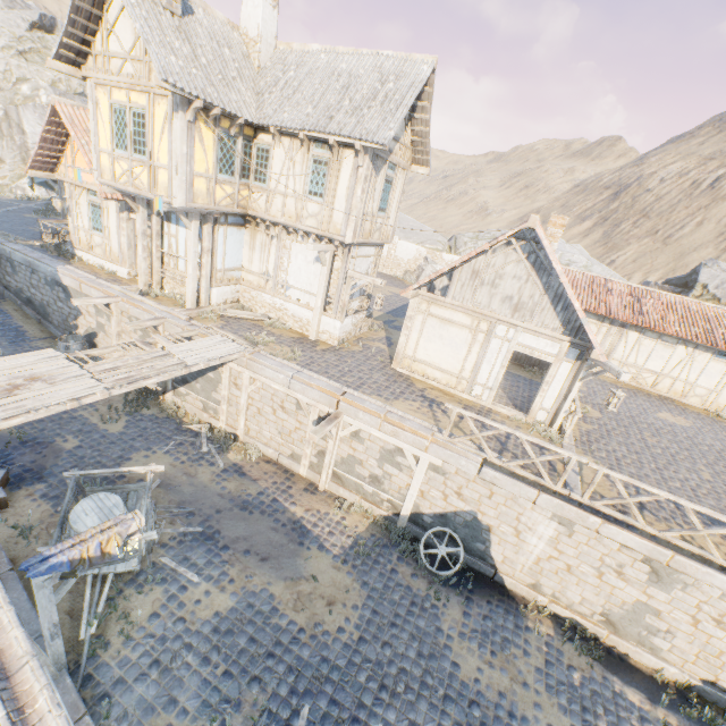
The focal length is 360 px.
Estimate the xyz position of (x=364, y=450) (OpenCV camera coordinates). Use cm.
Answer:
(5, 265, 1096)

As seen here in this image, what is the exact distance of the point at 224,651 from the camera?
7332 millimetres

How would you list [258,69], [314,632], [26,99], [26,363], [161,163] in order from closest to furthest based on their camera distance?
[314,632] → [26,363] → [161,163] → [258,69] → [26,99]

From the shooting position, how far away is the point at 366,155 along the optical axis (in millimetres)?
11617

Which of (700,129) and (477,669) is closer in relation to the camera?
(477,669)

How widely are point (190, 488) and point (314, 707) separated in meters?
6.40

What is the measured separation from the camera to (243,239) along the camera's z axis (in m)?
15.2

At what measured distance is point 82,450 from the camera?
11148mm

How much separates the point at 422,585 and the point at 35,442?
1211cm

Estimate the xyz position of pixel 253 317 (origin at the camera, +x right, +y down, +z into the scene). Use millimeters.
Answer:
(-4465, -1874, 14805)

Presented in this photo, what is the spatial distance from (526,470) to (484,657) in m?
4.41

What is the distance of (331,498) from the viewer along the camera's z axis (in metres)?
11.6

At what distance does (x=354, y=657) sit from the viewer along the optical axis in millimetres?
7750

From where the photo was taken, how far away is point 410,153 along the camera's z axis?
14664mm

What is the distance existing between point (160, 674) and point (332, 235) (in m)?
12.2

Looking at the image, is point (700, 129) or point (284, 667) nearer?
point (284, 667)

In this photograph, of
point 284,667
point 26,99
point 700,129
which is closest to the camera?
point 284,667

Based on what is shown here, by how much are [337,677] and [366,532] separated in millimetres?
3699

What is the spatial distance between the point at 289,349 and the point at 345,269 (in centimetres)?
366

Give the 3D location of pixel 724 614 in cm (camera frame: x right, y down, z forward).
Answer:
(795, 553, 798)

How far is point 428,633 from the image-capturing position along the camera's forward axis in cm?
852

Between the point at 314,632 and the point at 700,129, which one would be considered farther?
the point at 700,129

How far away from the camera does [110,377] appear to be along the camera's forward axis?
8.90m
